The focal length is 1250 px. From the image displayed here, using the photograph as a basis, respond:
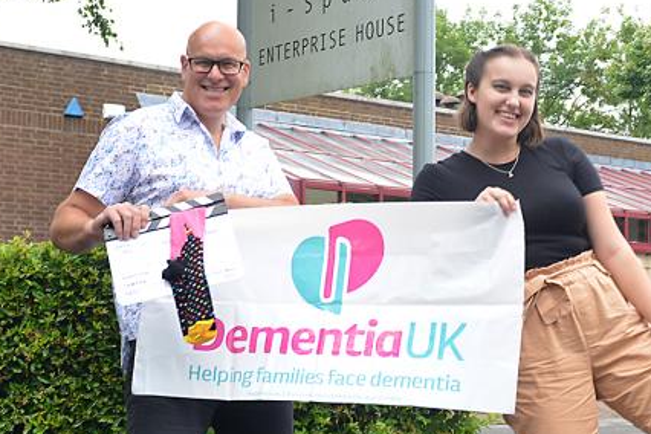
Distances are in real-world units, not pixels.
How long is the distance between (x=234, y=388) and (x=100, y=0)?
9.28 metres

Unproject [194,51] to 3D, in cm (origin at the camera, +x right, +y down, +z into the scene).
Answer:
(-38, -49, 384)

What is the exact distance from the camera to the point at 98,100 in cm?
2049

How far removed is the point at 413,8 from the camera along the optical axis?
6629 millimetres

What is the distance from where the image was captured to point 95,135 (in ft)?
66.2

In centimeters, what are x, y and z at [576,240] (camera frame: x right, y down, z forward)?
(76, 7, 375)

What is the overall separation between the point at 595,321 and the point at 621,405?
0.96ft

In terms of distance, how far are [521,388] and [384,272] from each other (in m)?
0.58

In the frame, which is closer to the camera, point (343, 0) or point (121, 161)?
point (121, 161)

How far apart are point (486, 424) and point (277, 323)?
2.36 meters

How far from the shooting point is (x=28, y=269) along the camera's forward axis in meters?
4.93

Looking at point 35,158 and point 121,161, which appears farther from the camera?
point 35,158

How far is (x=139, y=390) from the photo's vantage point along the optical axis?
3.58 m

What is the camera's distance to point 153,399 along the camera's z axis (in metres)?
3.57

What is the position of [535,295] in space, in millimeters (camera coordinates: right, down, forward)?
(623, 232, 3679)

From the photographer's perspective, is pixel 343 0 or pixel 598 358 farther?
pixel 343 0

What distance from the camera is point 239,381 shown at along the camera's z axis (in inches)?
146

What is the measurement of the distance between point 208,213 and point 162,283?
0.25 m

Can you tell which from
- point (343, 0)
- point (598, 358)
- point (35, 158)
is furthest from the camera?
point (35, 158)

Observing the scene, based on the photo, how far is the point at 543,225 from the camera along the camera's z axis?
3.73 meters

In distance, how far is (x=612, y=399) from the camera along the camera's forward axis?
12.2 feet

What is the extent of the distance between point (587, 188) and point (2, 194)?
16687 millimetres

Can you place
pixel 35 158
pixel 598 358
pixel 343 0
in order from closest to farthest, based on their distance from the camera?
pixel 598 358, pixel 343 0, pixel 35 158
